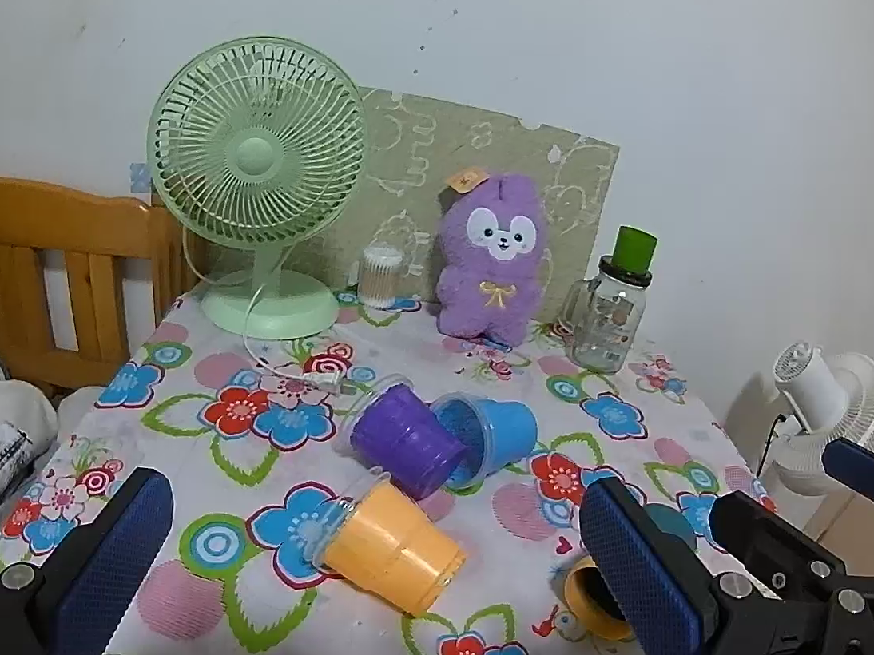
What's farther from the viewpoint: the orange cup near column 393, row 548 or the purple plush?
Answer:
The purple plush.
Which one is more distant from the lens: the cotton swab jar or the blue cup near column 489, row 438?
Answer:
The cotton swab jar.
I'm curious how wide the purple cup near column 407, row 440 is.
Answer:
3.2 inches.
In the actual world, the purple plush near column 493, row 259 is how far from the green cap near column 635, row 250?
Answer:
7.1 inches.
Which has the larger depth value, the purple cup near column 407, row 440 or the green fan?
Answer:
The green fan.
